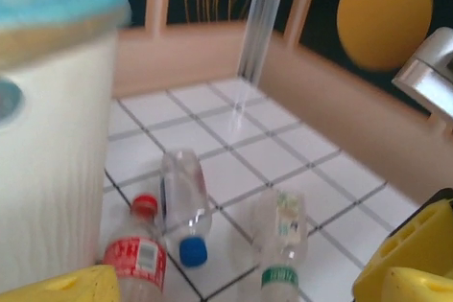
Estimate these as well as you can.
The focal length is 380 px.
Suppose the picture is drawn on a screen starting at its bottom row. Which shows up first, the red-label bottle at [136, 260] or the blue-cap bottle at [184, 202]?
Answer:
The red-label bottle.
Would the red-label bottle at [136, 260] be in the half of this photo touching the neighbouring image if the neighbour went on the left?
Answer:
Yes.
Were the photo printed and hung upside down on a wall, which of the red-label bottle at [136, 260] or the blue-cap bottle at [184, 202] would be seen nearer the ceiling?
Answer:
The red-label bottle.
